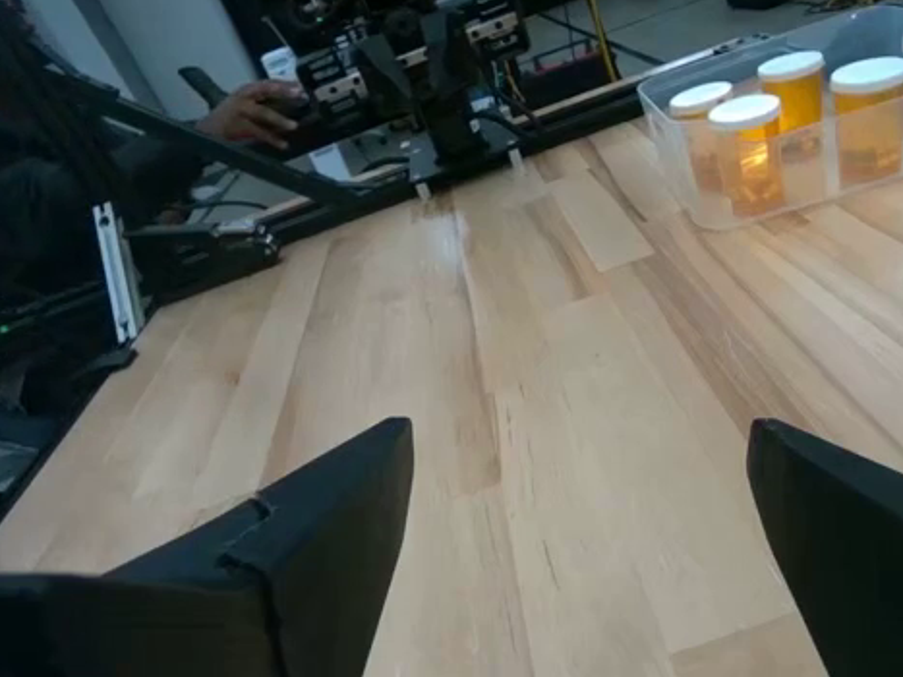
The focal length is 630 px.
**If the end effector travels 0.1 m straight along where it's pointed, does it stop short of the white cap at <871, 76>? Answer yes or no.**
yes

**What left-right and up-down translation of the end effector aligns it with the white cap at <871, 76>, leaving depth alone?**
0.204 m right and 0.070 m up

